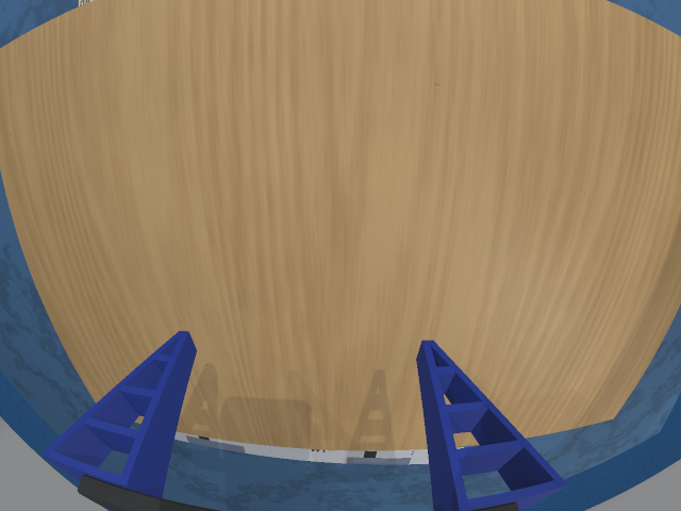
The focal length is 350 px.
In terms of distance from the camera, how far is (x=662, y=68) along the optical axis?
90mm

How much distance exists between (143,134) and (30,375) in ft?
0.856

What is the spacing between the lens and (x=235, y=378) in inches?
6.91

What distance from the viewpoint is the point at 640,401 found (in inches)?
7.48

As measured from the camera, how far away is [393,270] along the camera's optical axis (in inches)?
5.56

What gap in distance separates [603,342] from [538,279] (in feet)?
0.254

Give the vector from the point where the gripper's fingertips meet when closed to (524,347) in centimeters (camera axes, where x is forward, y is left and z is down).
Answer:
(4.8, -10.8, 1.7)

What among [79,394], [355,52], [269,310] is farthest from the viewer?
[79,394]

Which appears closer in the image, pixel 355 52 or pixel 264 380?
pixel 355 52

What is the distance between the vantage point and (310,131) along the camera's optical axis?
4.61 inches

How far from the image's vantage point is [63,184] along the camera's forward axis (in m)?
0.127

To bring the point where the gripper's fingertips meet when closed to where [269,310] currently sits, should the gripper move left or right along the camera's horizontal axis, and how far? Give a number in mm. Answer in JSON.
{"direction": "left", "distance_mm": 20}

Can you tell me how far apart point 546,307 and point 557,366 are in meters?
0.050

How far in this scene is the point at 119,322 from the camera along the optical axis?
0.163 metres

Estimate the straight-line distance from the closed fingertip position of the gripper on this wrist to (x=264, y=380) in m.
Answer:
0.078

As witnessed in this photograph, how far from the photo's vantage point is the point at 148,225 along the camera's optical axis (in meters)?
0.136

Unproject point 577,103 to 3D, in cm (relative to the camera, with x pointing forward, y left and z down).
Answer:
(10.5, -9.3, -6.0)

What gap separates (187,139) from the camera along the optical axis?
119mm

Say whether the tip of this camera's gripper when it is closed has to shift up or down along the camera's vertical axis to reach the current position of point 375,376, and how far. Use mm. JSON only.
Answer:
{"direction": "down", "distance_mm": 31}

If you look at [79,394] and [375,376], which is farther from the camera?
[79,394]

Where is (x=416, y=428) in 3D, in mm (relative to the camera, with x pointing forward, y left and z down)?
(191, -47, 106)

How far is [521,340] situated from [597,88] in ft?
0.407

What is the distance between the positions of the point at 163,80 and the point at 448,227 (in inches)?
4.93

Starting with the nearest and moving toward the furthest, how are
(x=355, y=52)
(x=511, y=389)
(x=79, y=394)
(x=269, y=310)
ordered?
1. (x=355, y=52)
2. (x=269, y=310)
3. (x=511, y=389)
4. (x=79, y=394)

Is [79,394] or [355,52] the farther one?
[79,394]

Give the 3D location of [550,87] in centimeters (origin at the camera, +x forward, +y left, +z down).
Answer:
(10.4, -7.9, -6.3)

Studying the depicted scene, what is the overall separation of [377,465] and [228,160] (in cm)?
21.8
